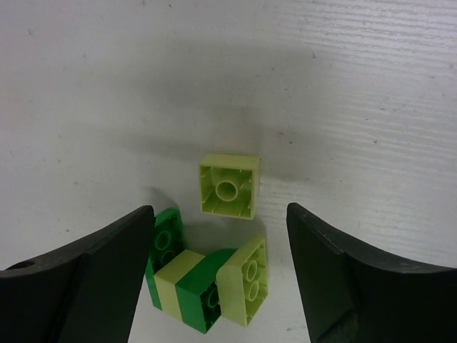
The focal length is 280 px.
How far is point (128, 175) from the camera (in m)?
0.196
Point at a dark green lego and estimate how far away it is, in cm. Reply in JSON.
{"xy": [197, 289], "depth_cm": 16.6}
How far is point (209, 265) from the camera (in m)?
0.184
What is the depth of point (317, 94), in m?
0.149
